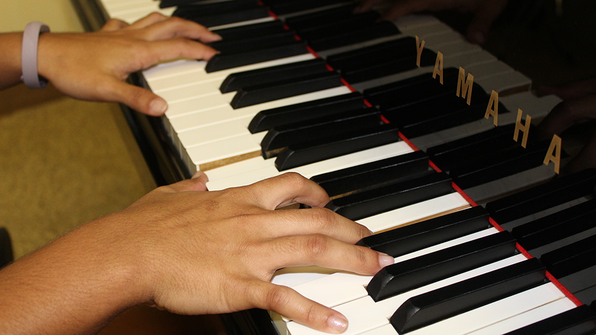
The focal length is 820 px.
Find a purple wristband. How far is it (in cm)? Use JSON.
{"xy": [32, 55], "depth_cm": 71.6}
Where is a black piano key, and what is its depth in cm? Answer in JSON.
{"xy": [467, 295], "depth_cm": 47.2}
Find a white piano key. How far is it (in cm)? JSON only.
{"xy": [358, 283], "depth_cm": 48.9}
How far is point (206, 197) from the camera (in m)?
0.524
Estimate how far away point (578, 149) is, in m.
0.465
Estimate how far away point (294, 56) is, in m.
0.707
